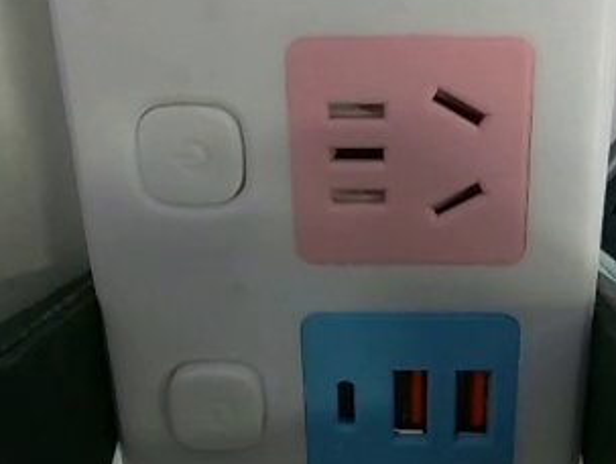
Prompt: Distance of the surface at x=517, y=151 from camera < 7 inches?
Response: yes

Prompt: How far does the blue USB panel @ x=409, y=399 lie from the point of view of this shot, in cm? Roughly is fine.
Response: It's about 12 centimetres away.

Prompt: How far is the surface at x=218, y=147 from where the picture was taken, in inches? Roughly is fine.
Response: The camera is 5 inches from the surface at x=218, y=147.

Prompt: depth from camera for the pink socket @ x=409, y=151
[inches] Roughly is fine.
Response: Estimated at 4 inches.

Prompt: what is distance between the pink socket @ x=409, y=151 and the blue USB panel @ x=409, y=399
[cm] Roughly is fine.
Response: Around 4 centimetres.

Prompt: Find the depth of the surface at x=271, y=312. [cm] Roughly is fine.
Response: Estimated at 12 centimetres.

